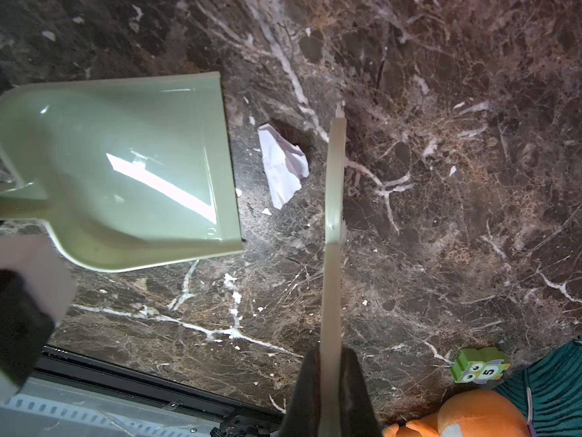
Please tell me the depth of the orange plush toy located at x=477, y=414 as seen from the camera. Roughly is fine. Roughly 346 mm.
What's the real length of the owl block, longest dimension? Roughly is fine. Roughly 77 mm.
